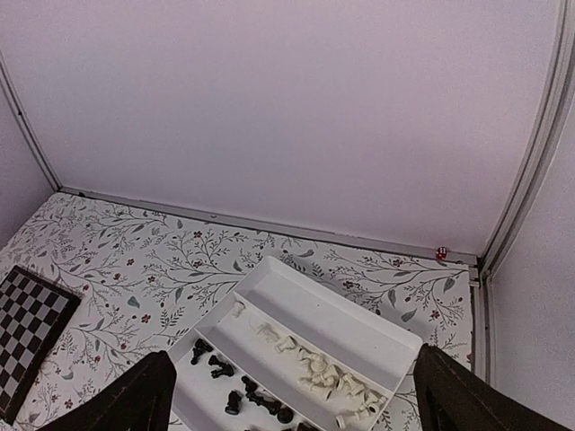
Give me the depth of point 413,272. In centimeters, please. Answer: 45.8 centimeters.
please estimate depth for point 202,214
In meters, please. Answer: 0.632 meters.
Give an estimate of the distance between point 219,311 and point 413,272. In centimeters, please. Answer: 30.6 centimeters.
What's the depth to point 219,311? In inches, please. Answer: 16.6 inches.
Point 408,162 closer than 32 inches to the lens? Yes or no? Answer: Yes.
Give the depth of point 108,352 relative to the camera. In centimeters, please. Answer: 39.2 centimeters.
